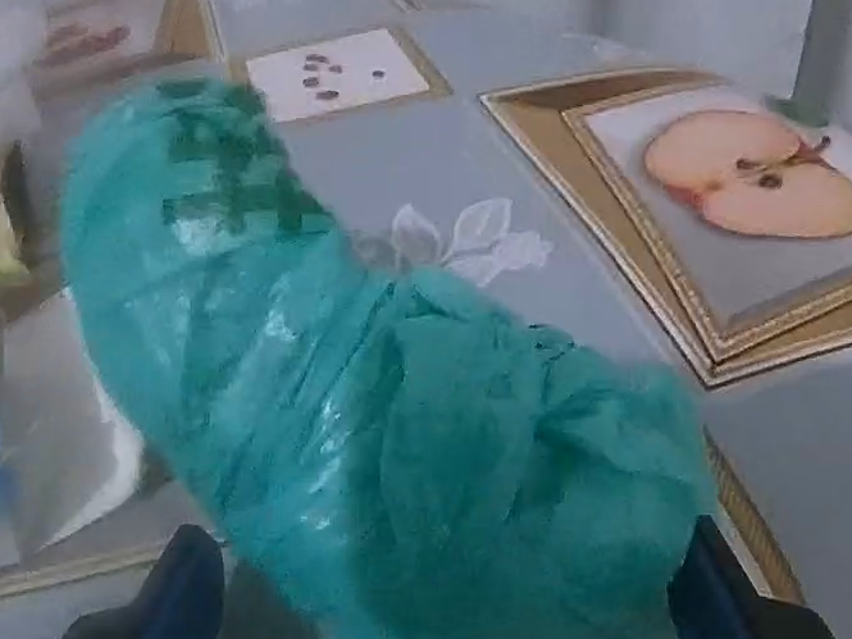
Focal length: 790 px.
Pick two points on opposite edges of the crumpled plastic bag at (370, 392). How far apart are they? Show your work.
Physical size ≈ 5.7 cm
Endpoints: (252, 568), (451, 272)
Apparent size = sqrt((451 - 252)^2 + (568 - 272)^2) = 357 px
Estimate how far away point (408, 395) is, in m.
0.111
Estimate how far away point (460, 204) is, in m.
0.237
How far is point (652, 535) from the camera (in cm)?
11.0
